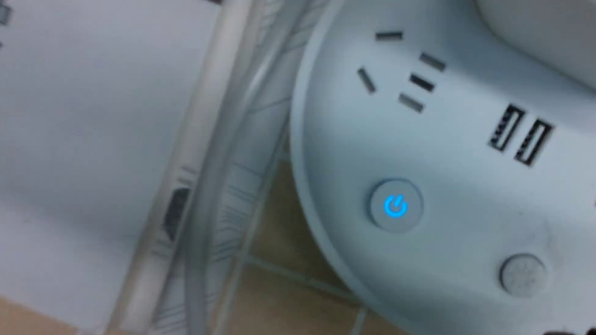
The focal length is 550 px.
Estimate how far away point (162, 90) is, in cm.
15.9
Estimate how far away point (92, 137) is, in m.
0.16
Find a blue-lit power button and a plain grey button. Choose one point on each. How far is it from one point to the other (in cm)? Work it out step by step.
Blue-lit power button: pixel (395, 205), depth ≈ 15.8 cm
Plain grey button: pixel (523, 275), depth ≈ 15.8 cm
Difference across the image ≈ 4.2 cm
Depth difference = 15.8 - 15.8 = 0.0 cm
Distance = sqrt(difference across the image^2 + depth difference^2) = sqrt(4.2^2 + 0.0^2) = 4.2 cm
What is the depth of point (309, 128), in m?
0.16
